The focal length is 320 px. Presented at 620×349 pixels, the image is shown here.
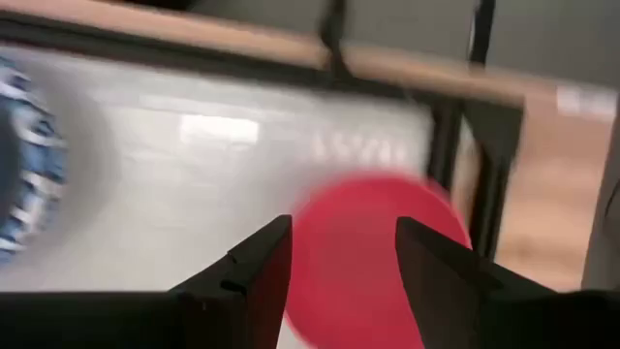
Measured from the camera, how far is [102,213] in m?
0.27

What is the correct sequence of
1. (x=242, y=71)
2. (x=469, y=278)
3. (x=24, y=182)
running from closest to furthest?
(x=469, y=278), (x=24, y=182), (x=242, y=71)

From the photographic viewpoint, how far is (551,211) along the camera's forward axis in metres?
0.32

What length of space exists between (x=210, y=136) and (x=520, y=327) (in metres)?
0.27

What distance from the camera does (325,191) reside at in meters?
0.24

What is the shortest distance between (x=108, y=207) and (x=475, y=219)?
342 millimetres

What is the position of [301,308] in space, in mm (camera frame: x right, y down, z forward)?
(-9, 101, 239)

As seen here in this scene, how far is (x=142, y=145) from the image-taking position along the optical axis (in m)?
0.28

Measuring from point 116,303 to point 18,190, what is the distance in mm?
266

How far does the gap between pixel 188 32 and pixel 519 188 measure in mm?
348

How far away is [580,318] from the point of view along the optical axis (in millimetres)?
39

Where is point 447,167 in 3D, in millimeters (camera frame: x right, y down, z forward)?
(132, -9, 310)

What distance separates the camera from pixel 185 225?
0.28 metres

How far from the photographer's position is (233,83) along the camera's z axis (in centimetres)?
28.7

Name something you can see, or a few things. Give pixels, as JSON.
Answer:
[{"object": "red bowl", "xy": [373, 253]}]

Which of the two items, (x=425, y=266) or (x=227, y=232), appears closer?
(x=425, y=266)

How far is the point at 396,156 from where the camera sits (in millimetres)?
311

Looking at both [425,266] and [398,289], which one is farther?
[398,289]
